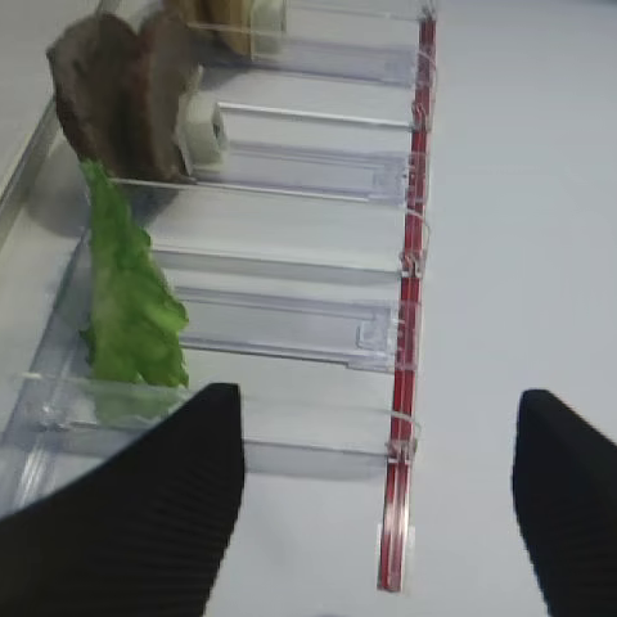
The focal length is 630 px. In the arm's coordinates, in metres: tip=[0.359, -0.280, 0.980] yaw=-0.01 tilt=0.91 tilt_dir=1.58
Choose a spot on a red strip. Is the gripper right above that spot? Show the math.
Red strip: pixel (397, 489)
Where the gripper would land: (392, 555)
Gap right in the image ≈ 0.002 m
Gap up in the image ≈ 0.029 m
Image right, in the arm's axes = (cos(yaw), sin(yaw)) = (cos(-0.01), sin(-0.01)) = (1.000, -0.010)
Image up, in the arm's axes = (-sin(yaw), cos(yaw)) = (0.010, 1.000)
Move = gap right × image right + gap up × image up = 0.002 × (1.000, -0.010) + 0.029 × (0.010, 1.000) = (0.002, 0.029) m
Target = tip + move = (0.359, -0.280) + (0.002, 0.029) = (0.361, -0.251) m
Distance to move = √(0.002² + 0.029²) = 0.029 m
Lined up (within 0.02 m)? 0.029 ≥ 0.02, so no
